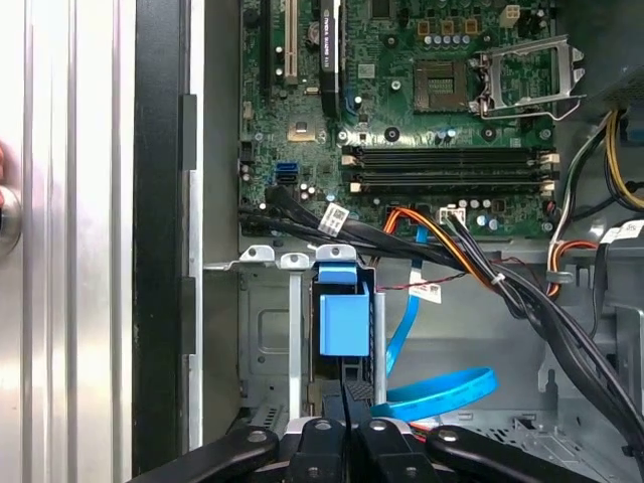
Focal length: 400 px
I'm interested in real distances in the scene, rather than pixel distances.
The vector from the spot at x=234, y=427 to the spot at x=33, y=386 has a length of 19.0 centimeters.
The spot at x=48, y=199 appears at a camera distance of 34.2 centimeters.
In the depth comparison of the spot at x=139, y=97 and the spot at x=33, y=386, the closer one is the spot at x=139, y=97.
For the spot at x=83, y=289 versus the spot at x=234, y=427, closer to the camera is the spot at x=234, y=427.
